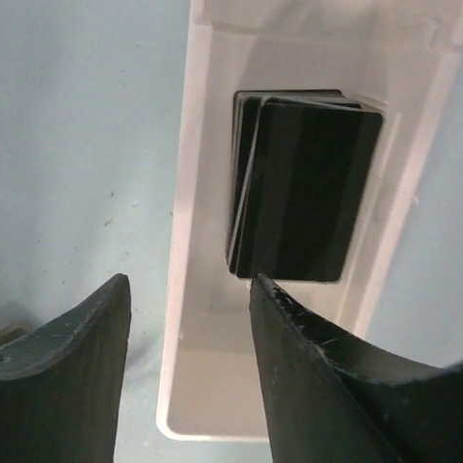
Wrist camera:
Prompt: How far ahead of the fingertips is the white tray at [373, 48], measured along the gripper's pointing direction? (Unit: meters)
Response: about 0.115 meters

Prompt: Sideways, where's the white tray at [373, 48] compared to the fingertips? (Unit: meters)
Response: 0.089 meters to the right

